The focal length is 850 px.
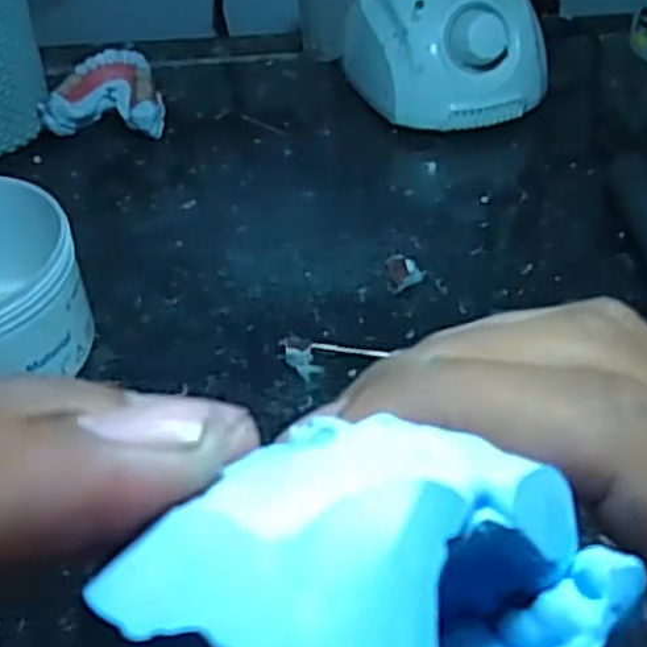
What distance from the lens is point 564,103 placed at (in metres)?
0.523

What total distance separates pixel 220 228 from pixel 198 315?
0.210ft

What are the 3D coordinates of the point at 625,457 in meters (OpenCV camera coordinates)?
(0.038, 0.017, 0.106)

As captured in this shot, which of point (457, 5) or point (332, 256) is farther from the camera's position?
point (457, 5)

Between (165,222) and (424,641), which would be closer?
(424,641)

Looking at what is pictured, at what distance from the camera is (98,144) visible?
50.2 centimetres

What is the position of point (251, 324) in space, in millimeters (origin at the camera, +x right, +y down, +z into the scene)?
(-33, 1, 391)

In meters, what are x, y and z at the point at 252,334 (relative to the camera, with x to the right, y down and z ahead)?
(-0.032, 0.005, 0.388)

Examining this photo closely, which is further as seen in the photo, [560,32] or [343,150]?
[560,32]

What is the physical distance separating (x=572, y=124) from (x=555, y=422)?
44.1cm

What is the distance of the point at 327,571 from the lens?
0.211 ft

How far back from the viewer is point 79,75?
50.2 cm

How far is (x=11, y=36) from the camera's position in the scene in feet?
1.491

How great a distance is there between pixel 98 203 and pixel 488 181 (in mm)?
211

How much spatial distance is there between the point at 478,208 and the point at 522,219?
0.079ft

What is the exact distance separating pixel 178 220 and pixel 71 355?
0.382 ft

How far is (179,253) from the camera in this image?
1.397 ft

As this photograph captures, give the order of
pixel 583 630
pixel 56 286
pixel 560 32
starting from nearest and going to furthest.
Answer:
pixel 583 630 → pixel 56 286 → pixel 560 32

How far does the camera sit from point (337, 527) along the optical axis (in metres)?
0.067

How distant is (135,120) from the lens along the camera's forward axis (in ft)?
1.595

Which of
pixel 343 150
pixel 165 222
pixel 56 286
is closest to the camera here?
pixel 56 286

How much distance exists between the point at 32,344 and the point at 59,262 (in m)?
0.034

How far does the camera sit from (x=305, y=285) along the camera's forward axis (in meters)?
0.408
